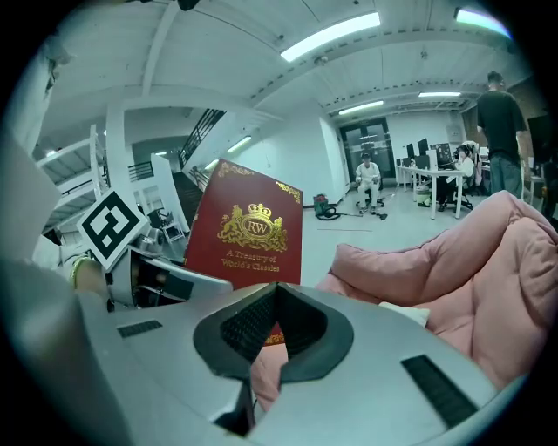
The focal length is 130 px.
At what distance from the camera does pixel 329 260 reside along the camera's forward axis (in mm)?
1425

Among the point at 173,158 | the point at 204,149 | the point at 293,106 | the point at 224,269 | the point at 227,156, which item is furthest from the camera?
the point at 173,158

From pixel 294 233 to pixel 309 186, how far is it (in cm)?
348.0

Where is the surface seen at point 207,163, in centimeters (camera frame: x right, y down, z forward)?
(-317.3, -259.2, 512.2)

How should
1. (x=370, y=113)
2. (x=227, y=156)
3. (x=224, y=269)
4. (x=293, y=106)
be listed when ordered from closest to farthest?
(x=224, y=269) < (x=293, y=106) < (x=370, y=113) < (x=227, y=156)

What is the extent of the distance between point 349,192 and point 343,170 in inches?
31.25

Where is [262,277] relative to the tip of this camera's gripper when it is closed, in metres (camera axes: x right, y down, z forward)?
(-0.014, 0.020, 0.058)

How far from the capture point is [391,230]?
1.543 metres

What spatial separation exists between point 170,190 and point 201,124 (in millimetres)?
2871

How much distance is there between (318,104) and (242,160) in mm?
3093

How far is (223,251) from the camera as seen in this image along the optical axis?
0.148m

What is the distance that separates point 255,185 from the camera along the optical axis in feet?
0.615

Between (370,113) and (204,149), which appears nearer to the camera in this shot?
(370,113)

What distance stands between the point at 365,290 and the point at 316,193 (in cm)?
320.7

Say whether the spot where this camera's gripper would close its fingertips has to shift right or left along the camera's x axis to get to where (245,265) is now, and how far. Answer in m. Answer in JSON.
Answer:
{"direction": "left", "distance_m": 0.035}

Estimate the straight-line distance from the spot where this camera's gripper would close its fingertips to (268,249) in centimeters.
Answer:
7.3

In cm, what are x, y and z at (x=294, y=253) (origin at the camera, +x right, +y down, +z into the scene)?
(2.3, 4.9, 19.6)

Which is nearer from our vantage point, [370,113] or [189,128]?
[370,113]

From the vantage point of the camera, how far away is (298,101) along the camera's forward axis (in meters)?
2.547

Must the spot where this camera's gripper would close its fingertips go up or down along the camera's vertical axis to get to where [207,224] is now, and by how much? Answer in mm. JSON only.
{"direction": "up", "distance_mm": 50}

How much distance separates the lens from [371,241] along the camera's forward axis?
4.837 feet

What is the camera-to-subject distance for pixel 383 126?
10.906ft

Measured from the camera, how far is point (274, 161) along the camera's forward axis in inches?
149.68

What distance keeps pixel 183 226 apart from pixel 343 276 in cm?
382.1

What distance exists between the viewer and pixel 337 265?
1.854ft

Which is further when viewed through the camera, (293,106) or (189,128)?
(189,128)

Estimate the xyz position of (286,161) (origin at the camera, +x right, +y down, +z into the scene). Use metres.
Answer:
(0.209, -1.728, 3.569)
